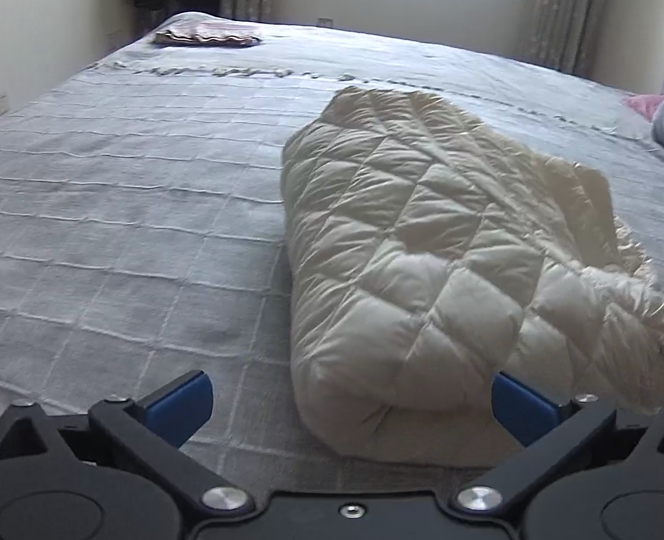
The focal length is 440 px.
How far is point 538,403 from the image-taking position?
106mm

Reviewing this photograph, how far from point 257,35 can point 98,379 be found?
3.773ft

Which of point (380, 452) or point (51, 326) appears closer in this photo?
point (380, 452)

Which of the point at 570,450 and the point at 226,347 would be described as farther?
the point at 226,347

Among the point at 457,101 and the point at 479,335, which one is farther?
the point at 457,101

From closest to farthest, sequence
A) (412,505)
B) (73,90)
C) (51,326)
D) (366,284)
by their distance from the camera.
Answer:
(412,505) → (366,284) → (51,326) → (73,90)

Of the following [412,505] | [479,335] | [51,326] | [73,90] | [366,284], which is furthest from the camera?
[73,90]

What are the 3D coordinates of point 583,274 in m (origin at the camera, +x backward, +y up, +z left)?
(-0.232, -0.003, -0.153)

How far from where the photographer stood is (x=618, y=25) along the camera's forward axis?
69.85 inches

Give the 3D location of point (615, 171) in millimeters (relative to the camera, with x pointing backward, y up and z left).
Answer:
(-669, 186, -530)

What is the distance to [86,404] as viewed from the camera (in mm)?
247

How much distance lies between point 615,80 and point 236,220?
2442mm

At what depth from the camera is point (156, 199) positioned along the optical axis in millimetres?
435

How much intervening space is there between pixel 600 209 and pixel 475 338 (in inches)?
7.85

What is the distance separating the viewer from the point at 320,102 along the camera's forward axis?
0.72 meters

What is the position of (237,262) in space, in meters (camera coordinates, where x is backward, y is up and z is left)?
(-0.372, 0.006, 0.082)

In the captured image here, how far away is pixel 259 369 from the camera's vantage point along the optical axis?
0.29 metres

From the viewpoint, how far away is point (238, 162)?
1.684 ft

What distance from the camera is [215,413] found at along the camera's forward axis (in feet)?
0.85

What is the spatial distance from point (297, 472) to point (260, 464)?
0.073 feet

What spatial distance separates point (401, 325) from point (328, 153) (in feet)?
0.58

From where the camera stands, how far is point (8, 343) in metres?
0.27

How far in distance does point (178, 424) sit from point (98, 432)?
1.44 inches
